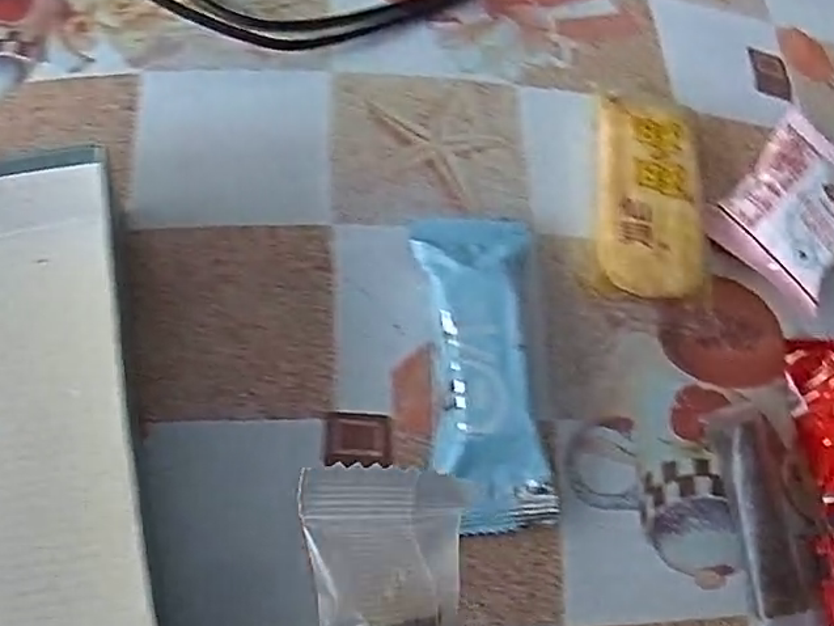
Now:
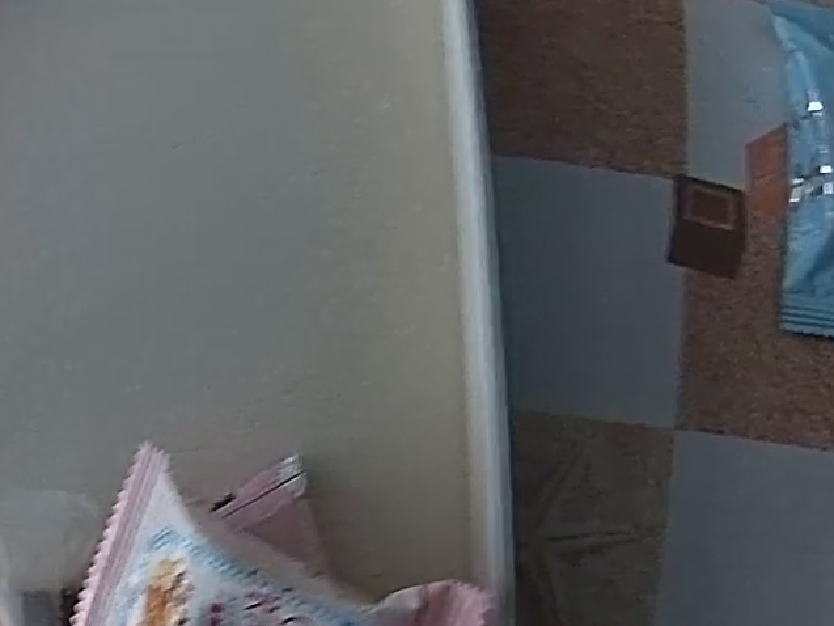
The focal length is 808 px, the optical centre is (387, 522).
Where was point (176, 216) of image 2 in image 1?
out of view
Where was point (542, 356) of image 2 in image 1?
[222, 594]
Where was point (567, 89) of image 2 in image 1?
[227, 350]
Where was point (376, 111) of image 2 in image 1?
[69, 396]
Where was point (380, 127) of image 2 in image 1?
[72, 411]
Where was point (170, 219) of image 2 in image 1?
out of view
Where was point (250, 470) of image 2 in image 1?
out of view
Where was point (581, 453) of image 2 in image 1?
out of view
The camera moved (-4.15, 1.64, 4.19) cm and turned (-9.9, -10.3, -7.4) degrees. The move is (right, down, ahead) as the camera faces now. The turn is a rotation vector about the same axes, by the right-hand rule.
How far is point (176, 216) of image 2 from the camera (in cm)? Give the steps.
Same point in image 1: out of view, so can't triangulate
Depth by eye ~ 18.3 cm
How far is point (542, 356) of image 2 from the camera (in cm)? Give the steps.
Same point in image 1: (222, 594)
Lens distortion: small
Corrected for the turn = (222, 594) rotated by (9.9, 10.3, 7.4) degrees = (371, 442)
Disparity in x = 371 - 542 = -171 px
Pixels from centre = 371 - 387 = -16 px
Depth = (focal length * move right - pixels from centre * move ahead) / disparity = (808 * (-4.15) - (-16) * 4.19) / (-171) = (-3353.2 - (-67.04)) / (-171) = -3286.16 / (-171) = 19.2 cm
